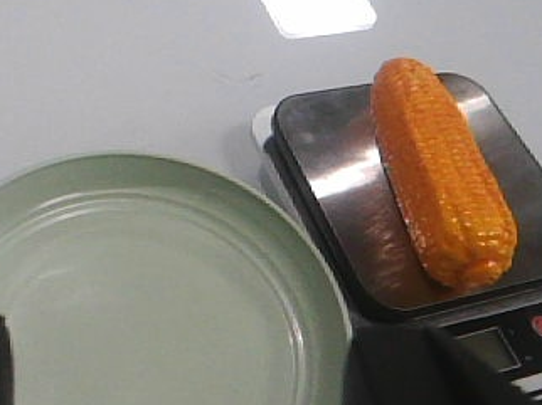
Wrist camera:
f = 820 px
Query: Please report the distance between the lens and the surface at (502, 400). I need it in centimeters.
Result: 9.3 cm
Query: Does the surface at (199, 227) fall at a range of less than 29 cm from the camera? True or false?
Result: False
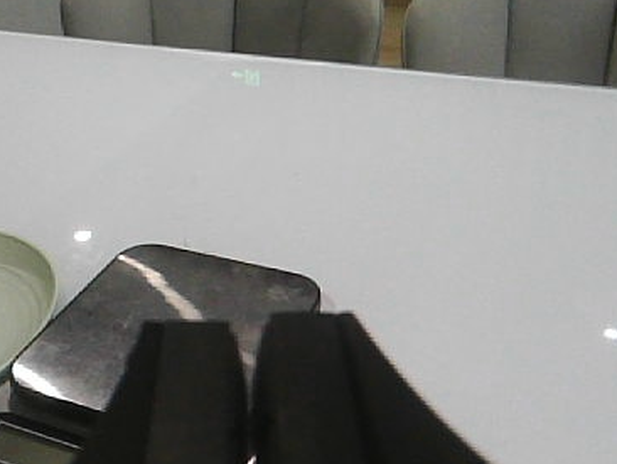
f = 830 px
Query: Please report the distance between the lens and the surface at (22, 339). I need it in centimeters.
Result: 50.2 cm
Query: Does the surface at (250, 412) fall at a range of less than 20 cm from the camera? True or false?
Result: True
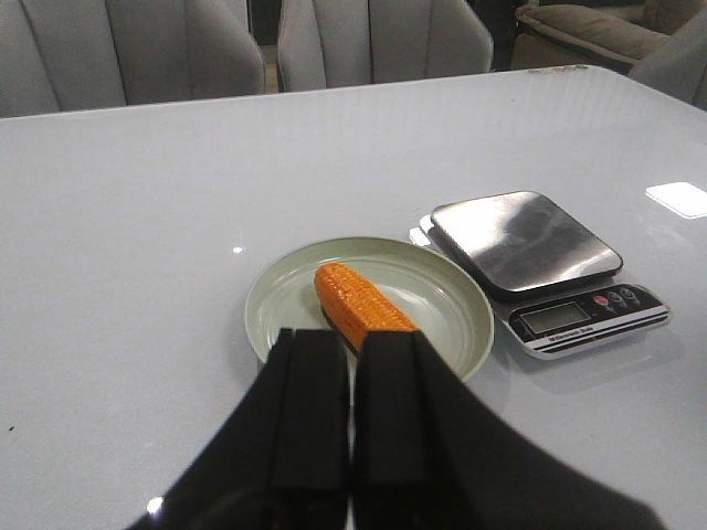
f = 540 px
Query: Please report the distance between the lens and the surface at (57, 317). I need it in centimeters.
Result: 45.5 cm
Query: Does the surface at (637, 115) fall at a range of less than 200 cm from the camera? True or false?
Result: True
